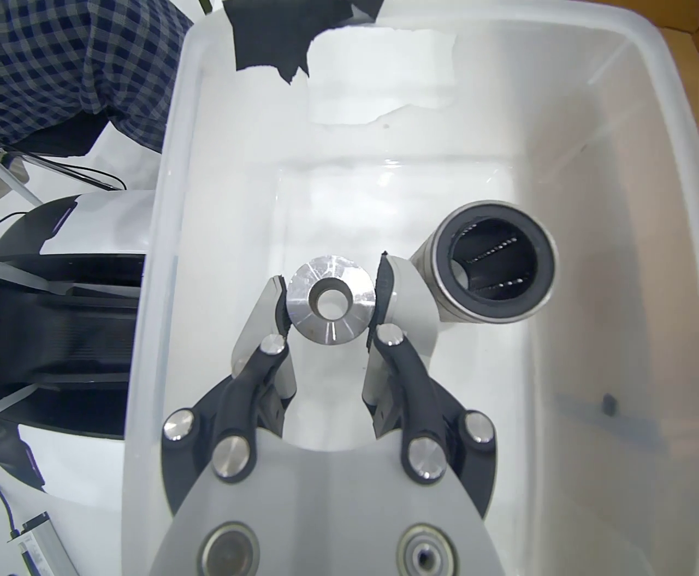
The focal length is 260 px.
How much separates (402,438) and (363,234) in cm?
13.9

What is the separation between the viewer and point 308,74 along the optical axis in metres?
0.125

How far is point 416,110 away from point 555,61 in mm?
67

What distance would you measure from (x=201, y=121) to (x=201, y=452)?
0.131m

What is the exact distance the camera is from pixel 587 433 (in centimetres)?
11.8

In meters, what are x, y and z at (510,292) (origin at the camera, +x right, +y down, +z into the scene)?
(0.074, 0.007, 0.110)

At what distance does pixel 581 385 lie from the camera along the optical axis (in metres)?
0.123

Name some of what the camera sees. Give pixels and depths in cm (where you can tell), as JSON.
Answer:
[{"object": "bin", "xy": [165, 229], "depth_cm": 9.7}, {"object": "bearing", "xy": [491, 261], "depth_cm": 13.3}, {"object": "disc", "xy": [331, 300]}]

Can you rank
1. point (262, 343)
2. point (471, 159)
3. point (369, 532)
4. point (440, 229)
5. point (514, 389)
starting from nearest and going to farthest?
point (369, 532), point (262, 343), point (440, 229), point (514, 389), point (471, 159)

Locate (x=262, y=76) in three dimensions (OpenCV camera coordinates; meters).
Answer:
(-0.039, -0.100, 0.127)

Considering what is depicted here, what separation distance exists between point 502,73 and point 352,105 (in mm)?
76

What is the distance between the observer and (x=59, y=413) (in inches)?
17.35

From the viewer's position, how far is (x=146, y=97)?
321 mm

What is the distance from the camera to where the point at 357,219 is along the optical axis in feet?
0.602

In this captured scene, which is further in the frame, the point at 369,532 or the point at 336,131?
the point at 336,131

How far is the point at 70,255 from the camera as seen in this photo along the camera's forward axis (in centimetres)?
44.0

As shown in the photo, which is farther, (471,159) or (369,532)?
(471,159)

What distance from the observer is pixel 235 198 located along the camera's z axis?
0.558 feet
